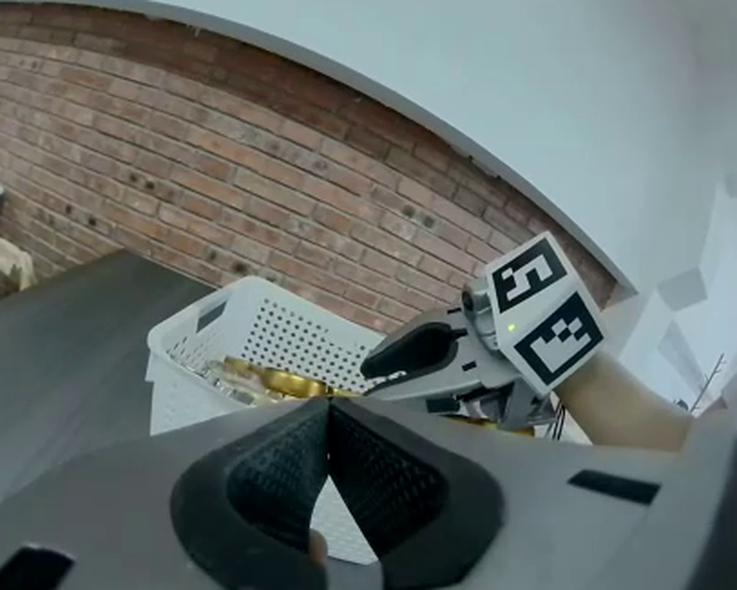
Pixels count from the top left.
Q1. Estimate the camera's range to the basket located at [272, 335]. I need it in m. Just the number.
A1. 0.435

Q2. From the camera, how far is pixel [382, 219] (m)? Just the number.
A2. 0.770

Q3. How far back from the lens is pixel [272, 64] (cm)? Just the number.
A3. 54.0

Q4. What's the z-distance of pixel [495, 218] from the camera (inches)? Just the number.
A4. 33.5

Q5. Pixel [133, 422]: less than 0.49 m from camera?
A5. Yes.

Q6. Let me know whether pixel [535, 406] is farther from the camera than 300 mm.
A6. No.

